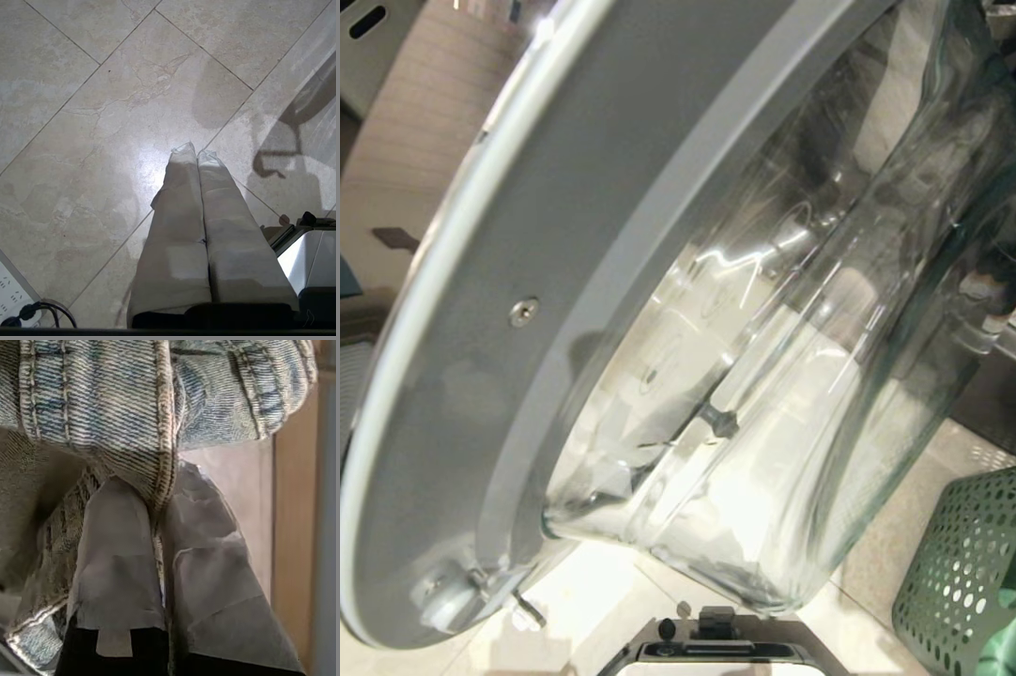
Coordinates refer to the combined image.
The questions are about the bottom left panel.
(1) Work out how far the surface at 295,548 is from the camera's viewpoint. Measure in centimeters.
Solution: About 120.5 centimeters.
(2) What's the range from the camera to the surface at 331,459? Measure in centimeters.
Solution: About 108.9 centimeters.
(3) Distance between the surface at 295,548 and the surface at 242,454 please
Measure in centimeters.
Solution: About 24.6 centimeters.
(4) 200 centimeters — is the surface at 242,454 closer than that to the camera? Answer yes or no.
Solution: Yes.
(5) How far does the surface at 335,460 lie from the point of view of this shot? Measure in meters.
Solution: About 1.079 meters.
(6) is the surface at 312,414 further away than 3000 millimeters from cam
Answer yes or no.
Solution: No.
